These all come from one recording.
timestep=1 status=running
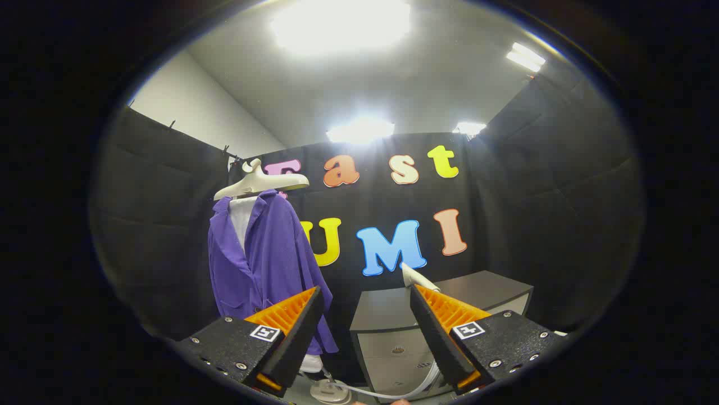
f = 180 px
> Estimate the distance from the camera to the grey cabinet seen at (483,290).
Approx. 45.3 centimetres
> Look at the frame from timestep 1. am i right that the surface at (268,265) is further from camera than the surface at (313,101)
No
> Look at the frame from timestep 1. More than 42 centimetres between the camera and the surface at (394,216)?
Yes
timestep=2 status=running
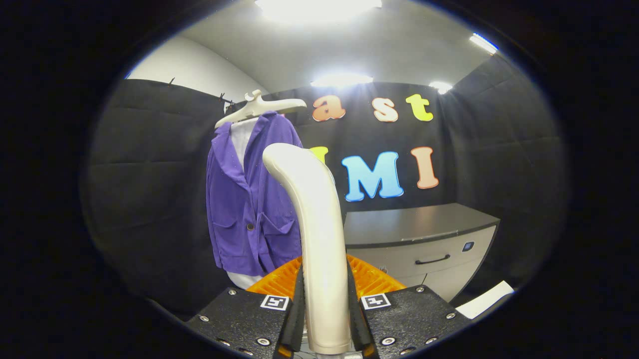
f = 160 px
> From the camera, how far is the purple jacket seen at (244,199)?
Approx. 43.2 centimetres
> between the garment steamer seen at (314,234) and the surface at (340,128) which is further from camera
The surface at (340,128)
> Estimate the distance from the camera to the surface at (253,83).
Approx. 213.6 centimetres
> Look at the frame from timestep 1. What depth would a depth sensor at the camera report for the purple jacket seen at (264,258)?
Approx. 41.3 centimetres
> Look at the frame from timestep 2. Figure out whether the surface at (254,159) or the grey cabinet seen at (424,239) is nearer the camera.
The grey cabinet seen at (424,239)
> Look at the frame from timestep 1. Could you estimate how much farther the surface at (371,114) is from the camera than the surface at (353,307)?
Approx. 174.1 centimetres
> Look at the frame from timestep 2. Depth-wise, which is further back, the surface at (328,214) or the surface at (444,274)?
The surface at (444,274)
